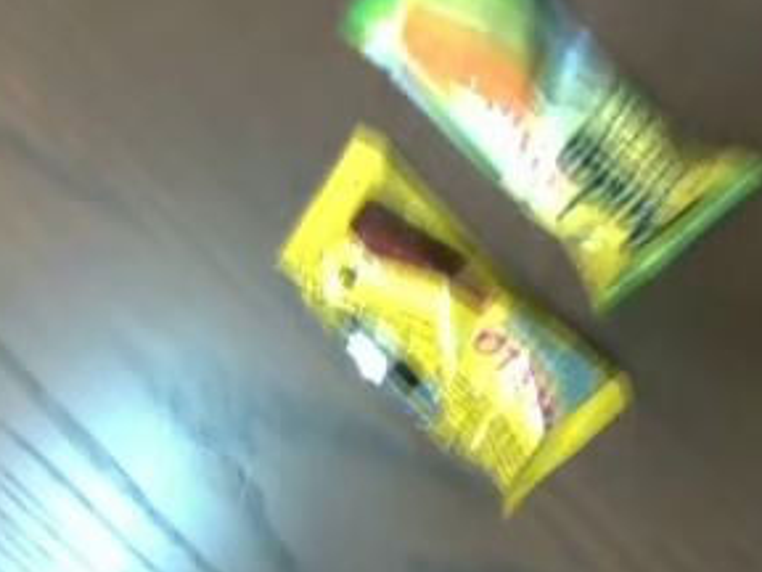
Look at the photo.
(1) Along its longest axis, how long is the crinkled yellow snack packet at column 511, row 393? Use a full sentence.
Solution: Physically, the crinkled yellow snack packet at column 511, row 393 is about 11.2 cm in length.
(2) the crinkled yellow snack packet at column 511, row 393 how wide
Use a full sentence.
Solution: The crinkled yellow snack packet at column 511, row 393 has a width of 5.0 cm.
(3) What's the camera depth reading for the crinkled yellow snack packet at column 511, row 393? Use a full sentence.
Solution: Along the camera's viewing axis, the crinkled yellow snack packet at column 511, row 393 is 25.1 cm out.
